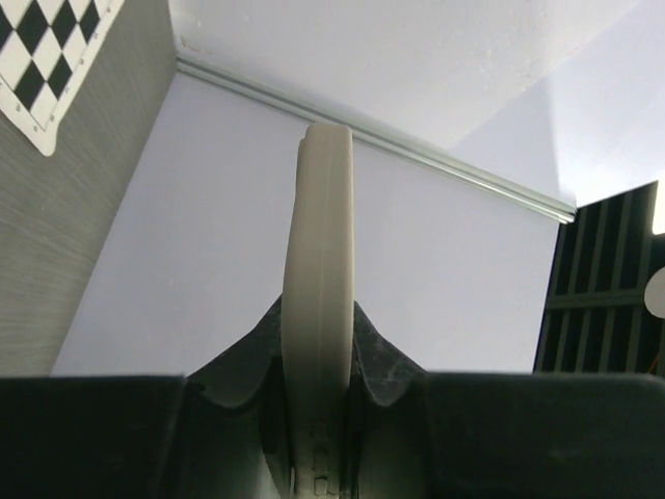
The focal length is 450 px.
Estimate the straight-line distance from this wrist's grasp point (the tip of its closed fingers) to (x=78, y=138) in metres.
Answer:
0.52

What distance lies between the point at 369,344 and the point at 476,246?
0.96m

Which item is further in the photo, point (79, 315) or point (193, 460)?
point (79, 315)

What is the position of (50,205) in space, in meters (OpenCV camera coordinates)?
(-0.338, -0.053, 0.526)

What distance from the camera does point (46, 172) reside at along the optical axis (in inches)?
19.25

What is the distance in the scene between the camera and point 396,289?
0.94m

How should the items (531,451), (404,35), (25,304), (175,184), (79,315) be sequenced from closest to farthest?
(531,451) → (25,304) → (404,35) → (79,315) → (175,184)

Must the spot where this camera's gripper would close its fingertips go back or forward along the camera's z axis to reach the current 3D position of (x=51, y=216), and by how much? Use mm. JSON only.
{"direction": "forward", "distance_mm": 391}

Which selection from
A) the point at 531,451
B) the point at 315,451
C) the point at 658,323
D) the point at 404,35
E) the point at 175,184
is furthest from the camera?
the point at 658,323

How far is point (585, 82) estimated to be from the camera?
0.68 meters

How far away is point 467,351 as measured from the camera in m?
0.96

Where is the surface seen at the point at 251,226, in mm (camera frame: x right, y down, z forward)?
(-160, -46, 886)

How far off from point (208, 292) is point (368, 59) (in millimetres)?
506

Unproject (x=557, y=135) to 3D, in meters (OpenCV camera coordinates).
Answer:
(0.411, -0.208, 0.825)

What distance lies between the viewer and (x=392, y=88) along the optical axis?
2.670 ft

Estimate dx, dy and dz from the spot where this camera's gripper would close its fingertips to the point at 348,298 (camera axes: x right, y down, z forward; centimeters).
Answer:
(0.9, -0.9, -6.4)

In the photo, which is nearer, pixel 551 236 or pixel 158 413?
pixel 158 413

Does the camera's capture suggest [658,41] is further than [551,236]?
No

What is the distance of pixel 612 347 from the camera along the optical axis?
222.6 centimetres

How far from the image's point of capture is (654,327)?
2097 millimetres

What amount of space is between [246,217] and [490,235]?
547 millimetres

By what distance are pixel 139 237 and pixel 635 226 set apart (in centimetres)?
249.7

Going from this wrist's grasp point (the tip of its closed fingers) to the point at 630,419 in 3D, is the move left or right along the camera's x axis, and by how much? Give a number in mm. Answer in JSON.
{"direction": "right", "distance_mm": 28}

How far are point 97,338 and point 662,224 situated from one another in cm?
244.4

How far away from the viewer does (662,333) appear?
195.6 cm

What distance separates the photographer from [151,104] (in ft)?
2.60

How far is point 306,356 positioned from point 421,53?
28.47 inches
